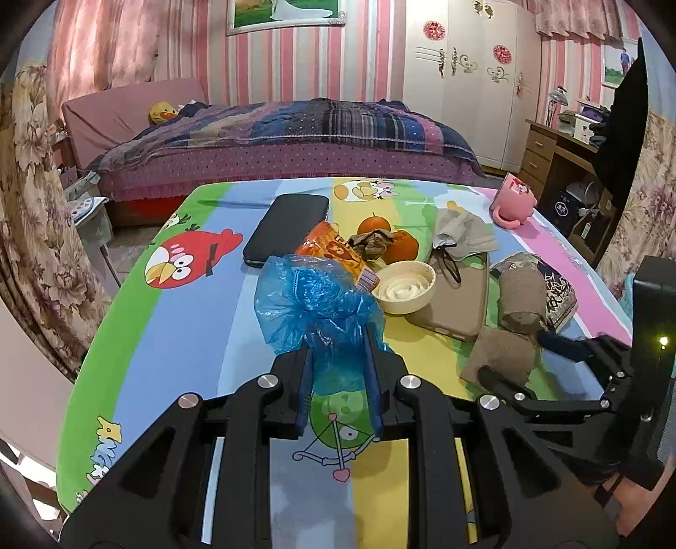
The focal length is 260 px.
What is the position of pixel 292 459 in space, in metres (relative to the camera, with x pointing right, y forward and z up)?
(-0.029, 0.132, -0.121)

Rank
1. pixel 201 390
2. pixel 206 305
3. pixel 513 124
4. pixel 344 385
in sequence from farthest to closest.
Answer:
pixel 513 124
pixel 206 305
pixel 201 390
pixel 344 385

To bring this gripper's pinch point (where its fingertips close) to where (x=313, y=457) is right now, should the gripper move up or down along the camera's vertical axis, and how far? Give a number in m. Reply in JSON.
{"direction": "down", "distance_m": 0.085}

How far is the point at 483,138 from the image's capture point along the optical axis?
83.36 inches

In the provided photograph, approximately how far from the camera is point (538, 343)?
180 mm

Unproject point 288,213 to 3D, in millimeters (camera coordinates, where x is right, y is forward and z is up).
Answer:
(-65, 333, 73)

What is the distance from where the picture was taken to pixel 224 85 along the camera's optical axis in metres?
2.271

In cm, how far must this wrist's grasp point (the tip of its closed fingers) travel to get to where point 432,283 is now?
11.4

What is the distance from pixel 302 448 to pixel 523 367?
167 mm

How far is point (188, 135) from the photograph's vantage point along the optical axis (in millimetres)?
982

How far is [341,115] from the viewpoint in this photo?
3.349 ft

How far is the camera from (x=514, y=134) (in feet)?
6.651

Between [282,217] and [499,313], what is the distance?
0.898ft

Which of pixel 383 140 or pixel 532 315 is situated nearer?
pixel 532 315

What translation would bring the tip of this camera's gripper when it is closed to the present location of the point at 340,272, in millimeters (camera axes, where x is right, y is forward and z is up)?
(2, 10, 33)

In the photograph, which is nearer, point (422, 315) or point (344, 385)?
point (344, 385)

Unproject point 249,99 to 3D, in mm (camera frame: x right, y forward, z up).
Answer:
(-1014, 2419, 1947)

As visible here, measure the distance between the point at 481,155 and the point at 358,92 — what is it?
1.494 metres

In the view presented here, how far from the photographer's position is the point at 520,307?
0.187 meters

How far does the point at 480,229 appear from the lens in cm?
29.1

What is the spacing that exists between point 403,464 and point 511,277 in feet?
0.624

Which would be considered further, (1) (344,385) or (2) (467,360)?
(2) (467,360)

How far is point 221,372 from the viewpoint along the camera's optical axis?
0.578 ft

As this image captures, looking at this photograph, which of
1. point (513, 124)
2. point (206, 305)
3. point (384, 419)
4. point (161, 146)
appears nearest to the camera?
point (384, 419)

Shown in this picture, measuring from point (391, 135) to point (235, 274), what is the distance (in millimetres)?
974

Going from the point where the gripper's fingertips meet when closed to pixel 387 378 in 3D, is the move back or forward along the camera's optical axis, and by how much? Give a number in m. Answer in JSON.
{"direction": "back", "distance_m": 0.051}

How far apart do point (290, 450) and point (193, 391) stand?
0.086m
